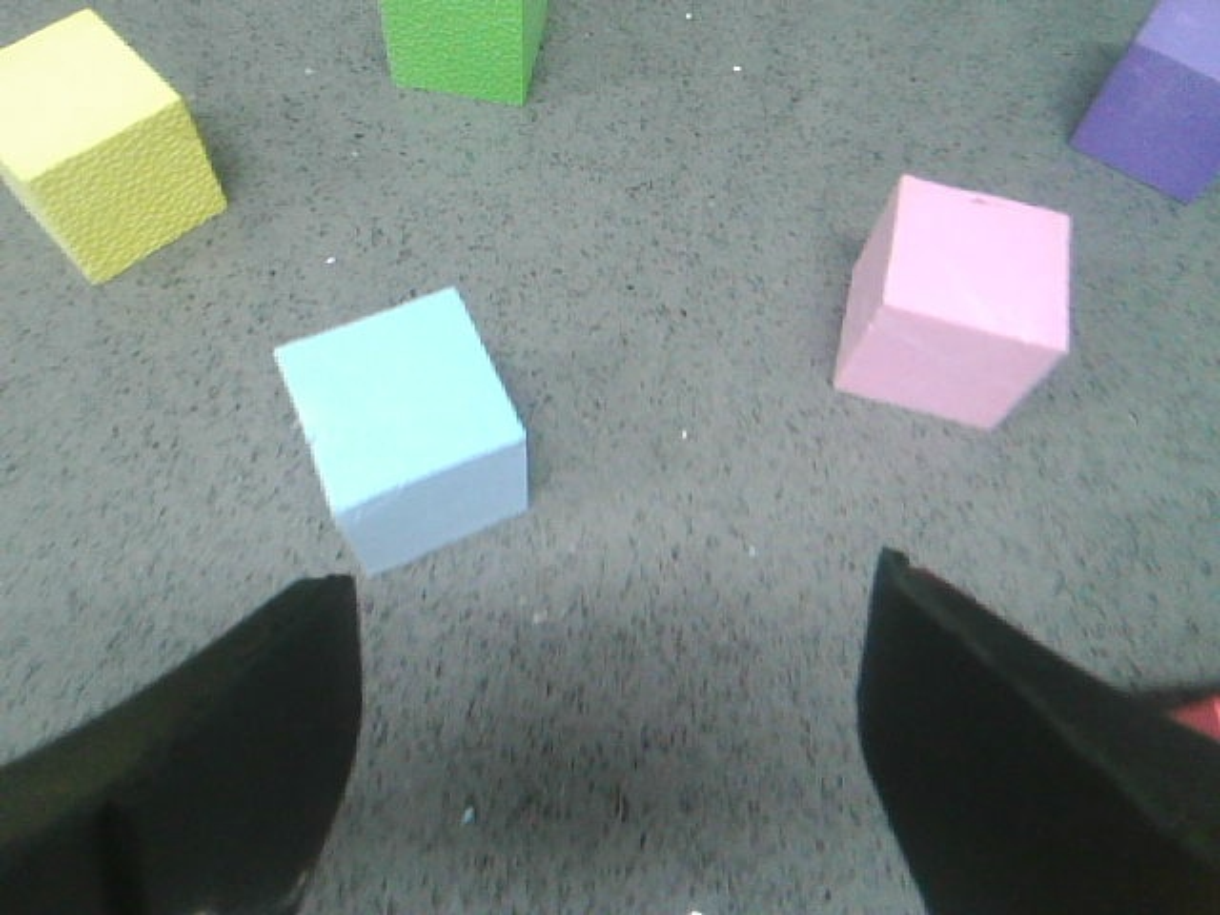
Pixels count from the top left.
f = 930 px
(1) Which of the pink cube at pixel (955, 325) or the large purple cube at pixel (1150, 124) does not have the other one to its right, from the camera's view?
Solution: the large purple cube
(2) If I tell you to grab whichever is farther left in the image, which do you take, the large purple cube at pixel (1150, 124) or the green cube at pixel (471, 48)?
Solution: the green cube
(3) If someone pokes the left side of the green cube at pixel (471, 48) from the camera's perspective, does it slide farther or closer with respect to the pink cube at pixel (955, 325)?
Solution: closer
